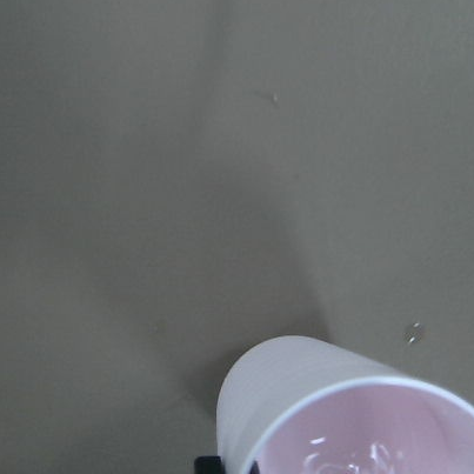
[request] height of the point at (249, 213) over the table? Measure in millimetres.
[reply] 0 mm
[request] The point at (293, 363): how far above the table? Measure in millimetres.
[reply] 23 mm
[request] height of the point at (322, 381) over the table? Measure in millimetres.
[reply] 38 mm
